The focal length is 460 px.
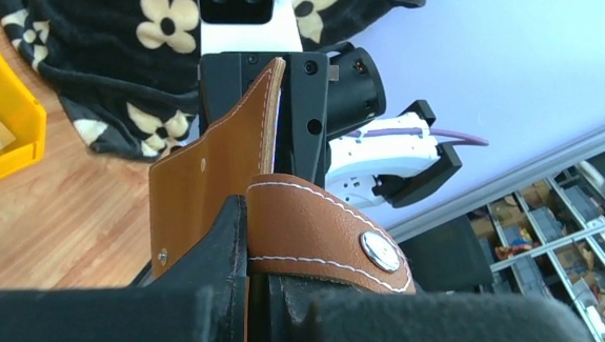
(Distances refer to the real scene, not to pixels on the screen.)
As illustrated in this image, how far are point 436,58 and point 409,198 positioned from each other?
339 millimetres

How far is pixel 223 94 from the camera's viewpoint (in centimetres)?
22.6

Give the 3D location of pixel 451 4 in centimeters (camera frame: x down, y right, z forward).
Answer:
(-27.9, 24.9, 77.0)

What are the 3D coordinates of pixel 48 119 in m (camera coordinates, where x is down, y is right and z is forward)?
(-0.074, -0.366, 0.621)

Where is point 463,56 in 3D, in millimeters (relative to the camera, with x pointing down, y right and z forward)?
(-199, 276, 802)

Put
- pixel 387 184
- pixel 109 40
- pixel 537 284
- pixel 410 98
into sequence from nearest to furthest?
pixel 387 184
pixel 109 40
pixel 410 98
pixel 537 284

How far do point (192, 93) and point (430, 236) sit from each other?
7.741 feet

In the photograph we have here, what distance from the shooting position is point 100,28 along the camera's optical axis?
63.2 centimetres

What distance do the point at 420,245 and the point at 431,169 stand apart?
2380mm

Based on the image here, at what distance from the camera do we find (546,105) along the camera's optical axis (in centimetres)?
81.8

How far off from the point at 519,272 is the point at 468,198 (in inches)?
186.44

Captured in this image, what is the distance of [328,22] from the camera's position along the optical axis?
721 mm

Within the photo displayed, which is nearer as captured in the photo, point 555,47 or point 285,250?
point 285,250

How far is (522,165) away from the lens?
2.844ft

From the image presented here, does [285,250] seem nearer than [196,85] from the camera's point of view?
Yes

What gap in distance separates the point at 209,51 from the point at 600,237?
563.5 centimetres

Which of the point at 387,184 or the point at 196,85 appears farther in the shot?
the point at 196,85

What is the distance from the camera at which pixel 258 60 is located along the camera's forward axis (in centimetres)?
23.5

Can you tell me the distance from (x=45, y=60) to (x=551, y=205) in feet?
19.818

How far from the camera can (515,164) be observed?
86.7cm

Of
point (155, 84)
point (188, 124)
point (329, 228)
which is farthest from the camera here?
point (188, 124)

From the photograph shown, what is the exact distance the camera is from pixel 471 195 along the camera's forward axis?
90.0 centimetres

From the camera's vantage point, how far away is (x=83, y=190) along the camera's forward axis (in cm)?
61.7
